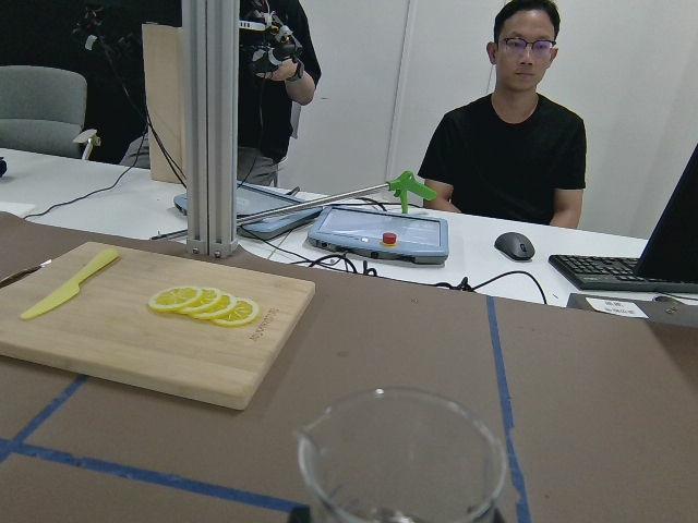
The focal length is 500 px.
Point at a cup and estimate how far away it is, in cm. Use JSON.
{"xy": [396, 454], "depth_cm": 14.2}
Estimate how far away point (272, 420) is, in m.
0.446
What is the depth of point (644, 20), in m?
2.205
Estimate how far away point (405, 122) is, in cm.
250.4
